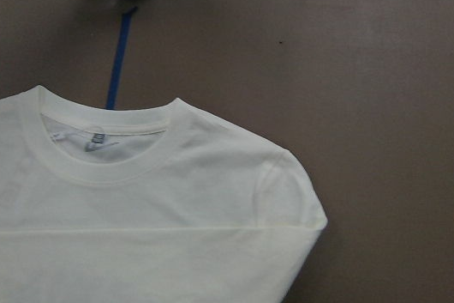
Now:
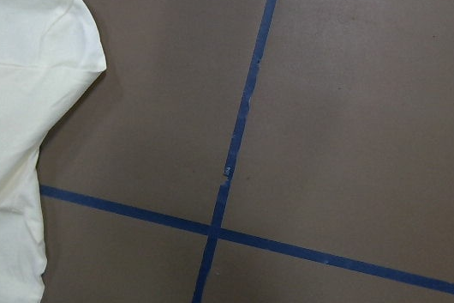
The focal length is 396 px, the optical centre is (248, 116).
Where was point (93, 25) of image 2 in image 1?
[306, 176]
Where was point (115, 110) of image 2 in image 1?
[341, 261]
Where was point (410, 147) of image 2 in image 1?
out of view
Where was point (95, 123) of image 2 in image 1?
[324, 276]
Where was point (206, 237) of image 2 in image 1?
out of view
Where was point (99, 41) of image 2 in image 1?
[315, 194]
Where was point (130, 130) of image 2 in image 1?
[361, 281]
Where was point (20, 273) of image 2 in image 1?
out of view
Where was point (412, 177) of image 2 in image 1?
out of view
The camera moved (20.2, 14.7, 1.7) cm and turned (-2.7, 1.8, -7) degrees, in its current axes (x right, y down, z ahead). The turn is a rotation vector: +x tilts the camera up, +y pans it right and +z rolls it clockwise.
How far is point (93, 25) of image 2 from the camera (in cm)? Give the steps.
Match in image 1: (306, 176)
Lens distortion: small
With the camera's turn undone = (306, 176) rotated by (2.7, -1.8, 7) degrees = (287, 163)
Shift in x = 287 − 93 = 194 px
Pixels from centre = 287 − 248 = 39 px
Depth = (focal length × move right − pixels from centre × move ahead) ÷ shift = (396 × 20.2 − 39 × 1.7) ÷ 194 = (7999.2 − 66.3) ÷ 194 = 7932.9 ÷ 194 = 40.9 cm
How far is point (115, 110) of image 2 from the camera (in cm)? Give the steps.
Match in image 1: (341, 261)
Lens distortion: small
With the camera's turn undone = (341, 261) rotated by (2.7, -1.8, 7) degrees = (310, 249)
Shift in x = 310 − 115 = 195 px
Pixels from centre = 310 − 248 = 62 px
Depth = (focal length × move right − pixels from centre × move ahead) ÷ shift = (396 × 20.2 − 62 × 1.7) ÷ 195 = (7999.2 − 105.4) ÷ 195 = 7893.8 ÷ 195 = 40.5 cm
